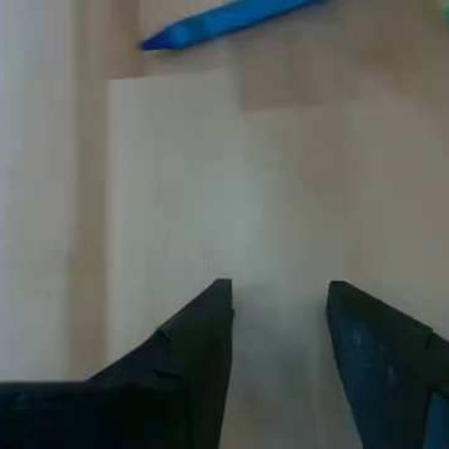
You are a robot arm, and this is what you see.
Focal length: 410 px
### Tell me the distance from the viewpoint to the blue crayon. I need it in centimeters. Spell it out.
Fourteen centimetres

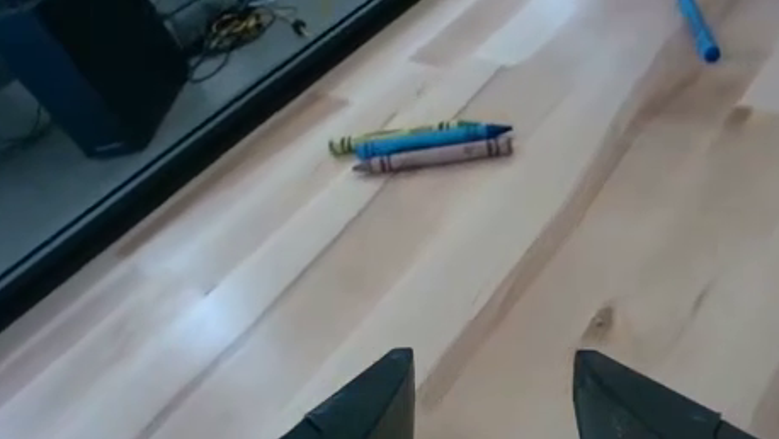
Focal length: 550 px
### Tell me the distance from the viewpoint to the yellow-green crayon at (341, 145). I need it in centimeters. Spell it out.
Thirty-three centimetres

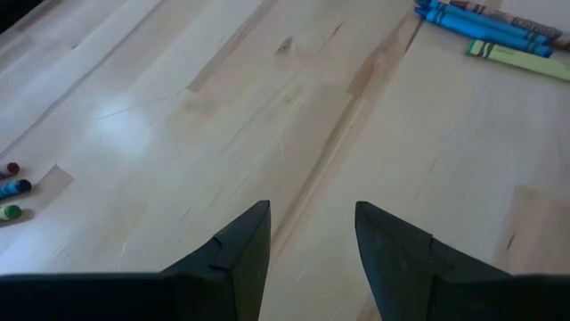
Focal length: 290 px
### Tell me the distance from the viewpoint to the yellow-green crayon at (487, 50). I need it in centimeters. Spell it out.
Nineteen centimetres

